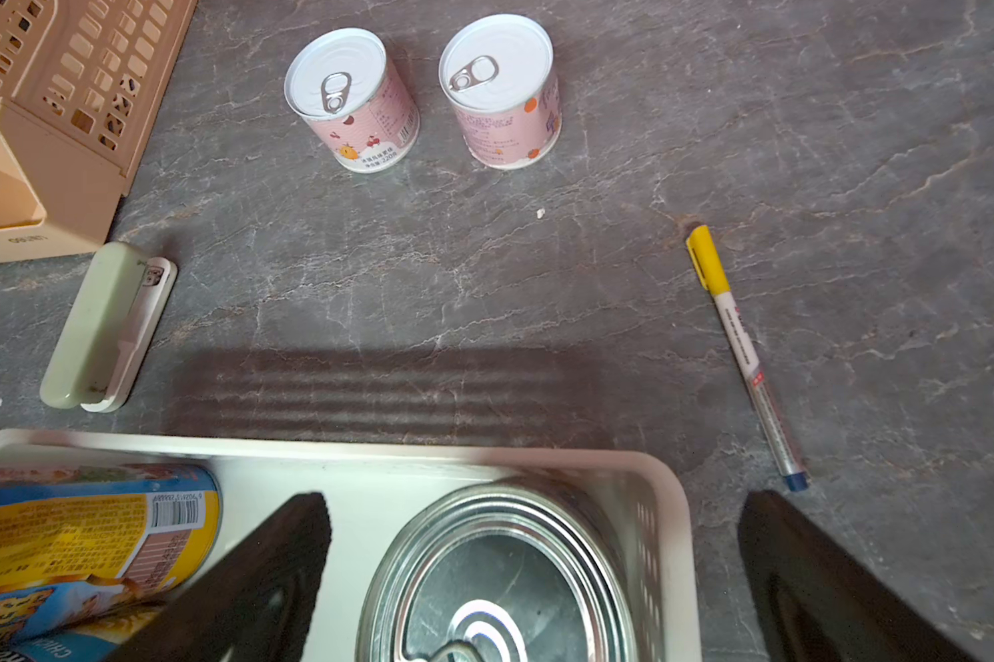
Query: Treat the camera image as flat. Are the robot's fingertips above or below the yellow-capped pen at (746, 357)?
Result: Below.
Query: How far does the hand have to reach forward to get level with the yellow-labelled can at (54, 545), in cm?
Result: 5.5 cm.
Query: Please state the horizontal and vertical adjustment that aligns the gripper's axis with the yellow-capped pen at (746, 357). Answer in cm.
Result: Right: 11.9 cm / down: 6.5 cm.
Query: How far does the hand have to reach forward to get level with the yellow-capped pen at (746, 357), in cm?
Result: 13.9 cm.
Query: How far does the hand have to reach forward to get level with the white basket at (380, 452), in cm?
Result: 7.3 cm.
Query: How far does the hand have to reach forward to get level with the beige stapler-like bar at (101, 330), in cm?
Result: 17.9 cm.
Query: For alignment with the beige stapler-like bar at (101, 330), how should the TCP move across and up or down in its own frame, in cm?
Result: Left: 28.0 cm / down: 7.9 cm.
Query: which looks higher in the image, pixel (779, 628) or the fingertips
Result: The fingertips.
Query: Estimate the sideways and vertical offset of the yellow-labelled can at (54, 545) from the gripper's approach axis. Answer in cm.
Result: Left: 20.0 cm / down: 9.5 cm.
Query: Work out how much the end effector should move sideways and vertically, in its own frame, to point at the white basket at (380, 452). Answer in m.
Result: Left: 0.062 m / down: 0.062 m.
